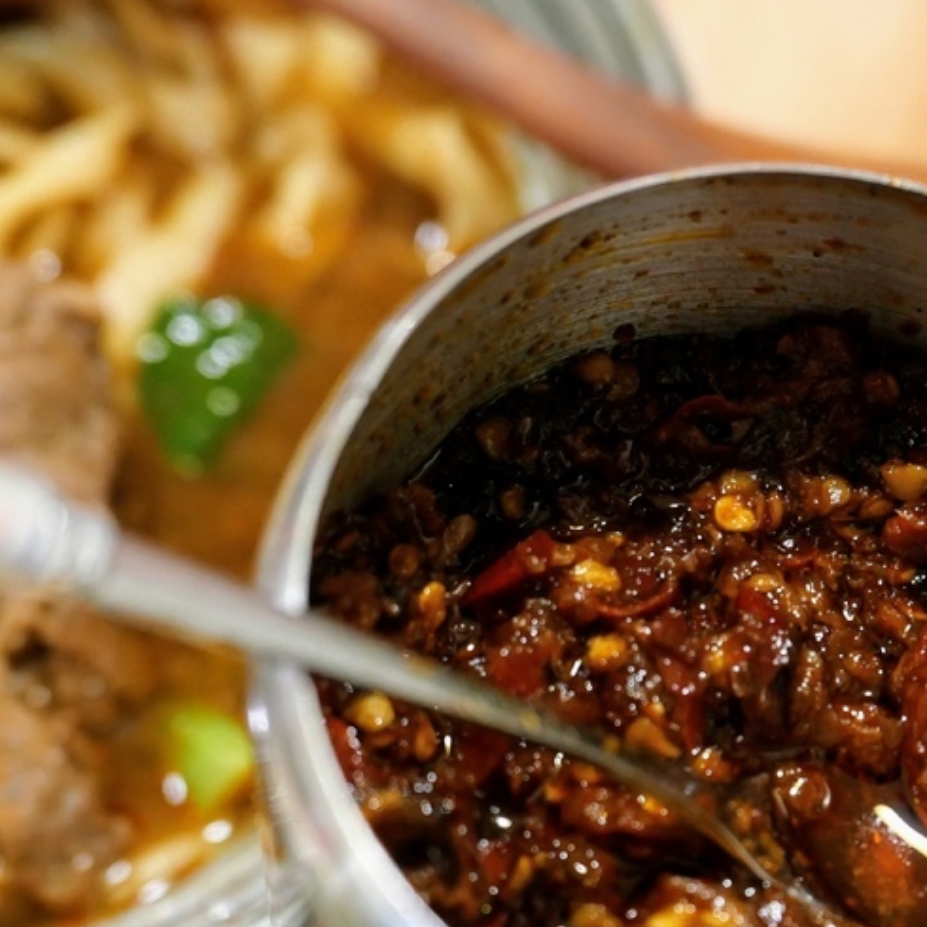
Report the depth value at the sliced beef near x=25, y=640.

21.1 cm

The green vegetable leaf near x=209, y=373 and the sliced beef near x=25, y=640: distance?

3.8 cm

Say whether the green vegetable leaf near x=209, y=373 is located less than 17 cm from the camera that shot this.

no

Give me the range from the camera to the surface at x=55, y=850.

20.0 cm

